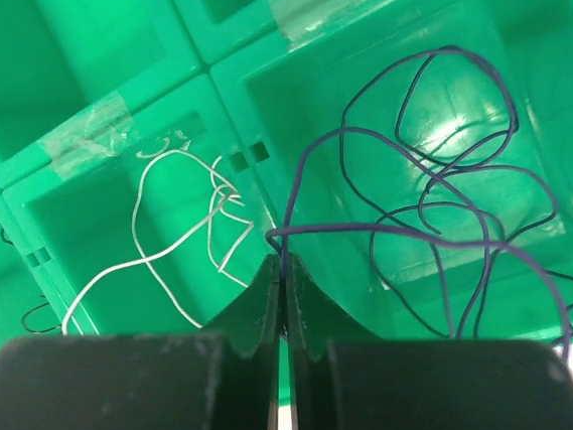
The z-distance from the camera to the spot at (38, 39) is 0.230 m.
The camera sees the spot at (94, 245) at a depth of 0.215 m.
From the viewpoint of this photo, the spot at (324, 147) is 0.218 m away.
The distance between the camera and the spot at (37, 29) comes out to 0.232 m.
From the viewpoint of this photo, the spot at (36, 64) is 0.222 m away.
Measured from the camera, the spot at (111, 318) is 0.211 m away.
